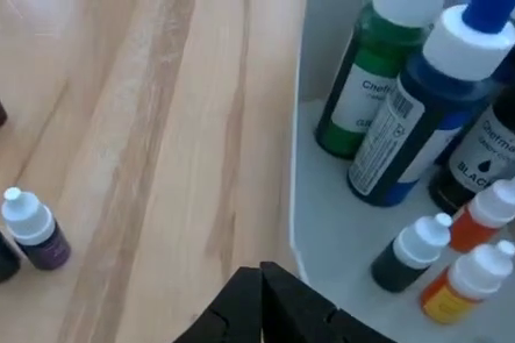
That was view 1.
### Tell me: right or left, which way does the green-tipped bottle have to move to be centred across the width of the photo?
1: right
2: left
2

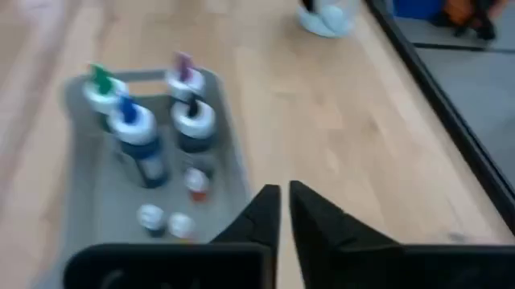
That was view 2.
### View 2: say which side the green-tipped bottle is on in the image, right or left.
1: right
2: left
2

